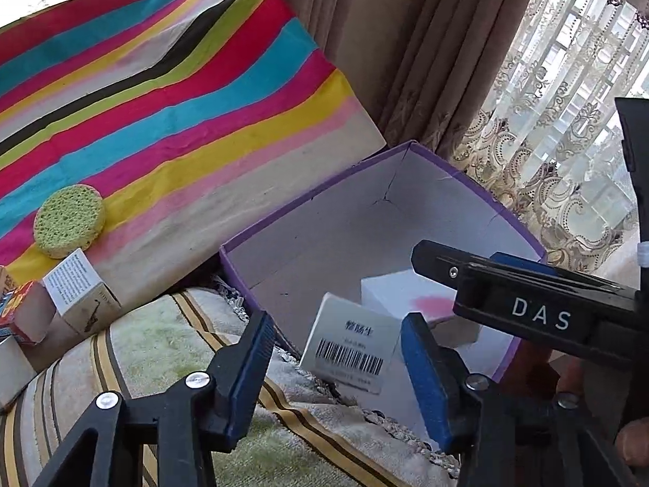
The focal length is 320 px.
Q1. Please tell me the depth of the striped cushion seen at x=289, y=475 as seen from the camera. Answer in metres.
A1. 0.092m

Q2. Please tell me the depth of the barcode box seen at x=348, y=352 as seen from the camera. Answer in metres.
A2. 0.114m

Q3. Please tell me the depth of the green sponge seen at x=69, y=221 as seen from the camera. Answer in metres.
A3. 0.207m

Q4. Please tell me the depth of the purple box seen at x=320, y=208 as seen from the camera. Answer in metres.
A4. 0.341m

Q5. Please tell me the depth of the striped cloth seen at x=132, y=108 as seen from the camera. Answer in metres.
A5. 0.339m

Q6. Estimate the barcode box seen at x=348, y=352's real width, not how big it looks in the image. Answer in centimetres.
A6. 3.2cm

